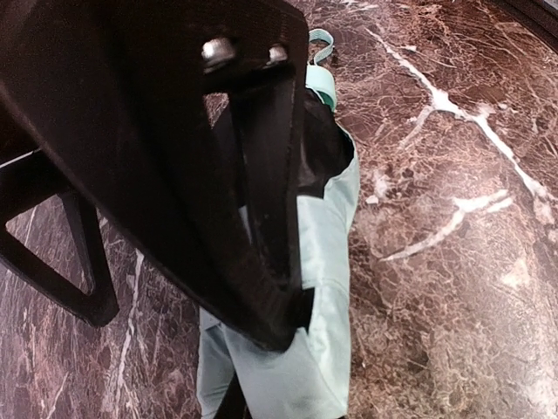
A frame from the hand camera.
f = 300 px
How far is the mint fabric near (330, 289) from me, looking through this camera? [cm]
7.4 cm

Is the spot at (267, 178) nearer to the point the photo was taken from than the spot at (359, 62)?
yes

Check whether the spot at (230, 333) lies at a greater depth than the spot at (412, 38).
no

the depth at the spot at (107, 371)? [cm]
16.1 cm

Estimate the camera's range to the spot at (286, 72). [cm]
6.3 cm

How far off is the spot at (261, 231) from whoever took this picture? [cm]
7.0 cm

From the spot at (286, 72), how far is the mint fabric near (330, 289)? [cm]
5.4 cm

